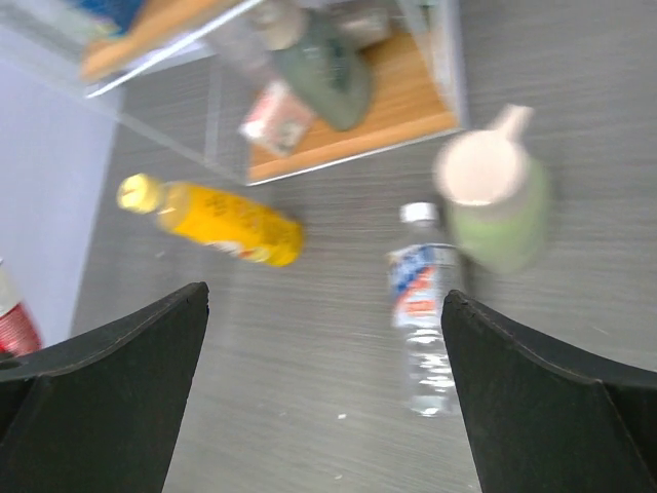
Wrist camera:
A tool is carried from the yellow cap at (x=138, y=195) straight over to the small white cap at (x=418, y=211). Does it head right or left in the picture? Right
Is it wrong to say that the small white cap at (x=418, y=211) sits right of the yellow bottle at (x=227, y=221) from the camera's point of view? No
